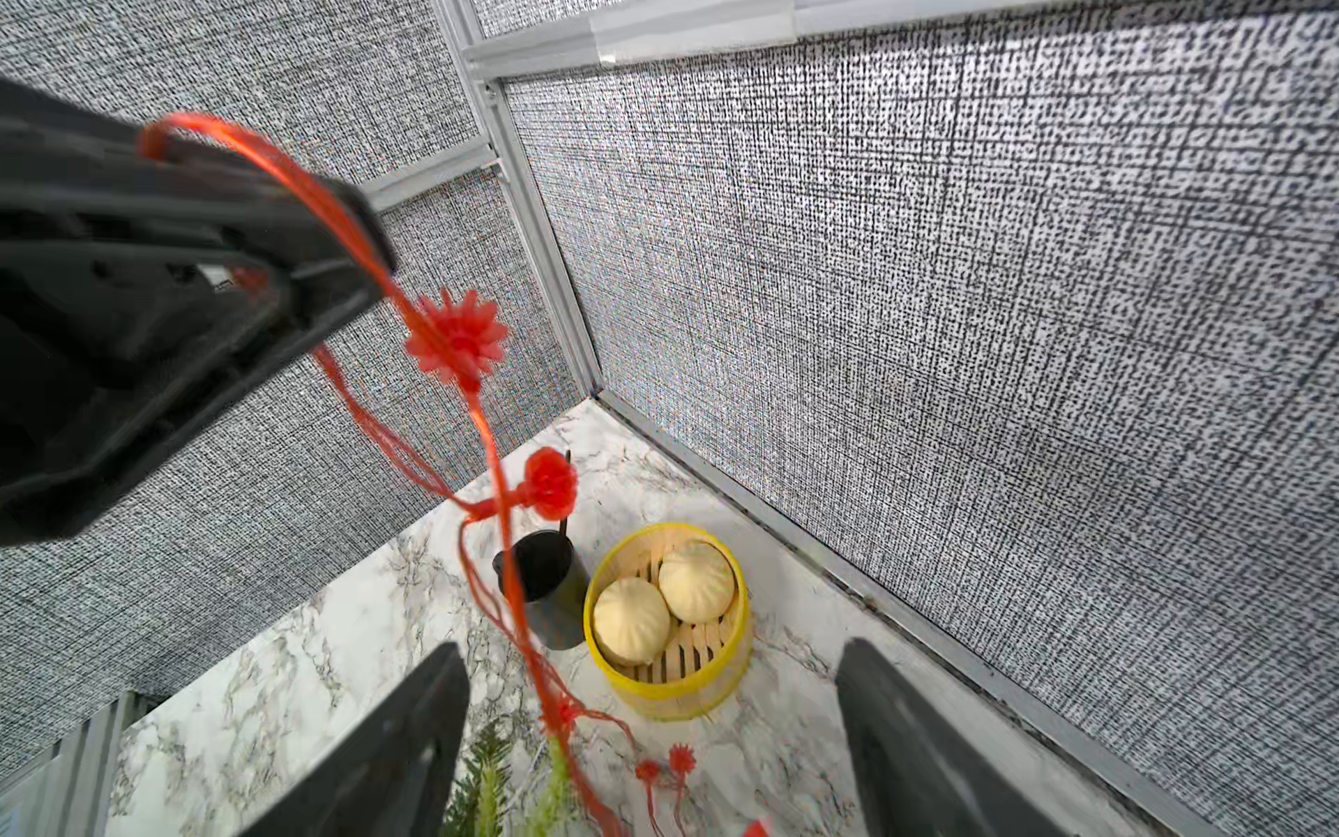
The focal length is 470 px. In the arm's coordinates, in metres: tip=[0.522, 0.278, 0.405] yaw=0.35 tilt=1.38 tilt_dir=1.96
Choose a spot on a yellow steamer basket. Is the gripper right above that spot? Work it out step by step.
Yellow steamer basket: pixel (667, 692)
Going straight down, the gripper lands: below the image
Error right in the image ≈ -0.056 m
Error up in the image ≈ 0.138 m
Image right, in the arm's axes = (cos(yaw), sin(yaw)) = (cos(0.35), sin(0.35)) = (0.939, 0.343)
Image up, in the arm's axes = (-sin(yaw), cos(yaw)) = (-0.343, 0.939)
Move = error right × image right + error up × image up = -0.056 × (0.939, 0.343) + 0.138 × (-0.343, 0.939) = (-0.100, 0.110) m
Target = tip + move = (0.522, 0.278) + (-0.100, 0.110) = (0.422, 0.388) m
Length of the move = √((-0.100)² + 0.110²) = 0.149 m
Lined up (within 0.02 m)? 0.149 ≥ 0.02, so no
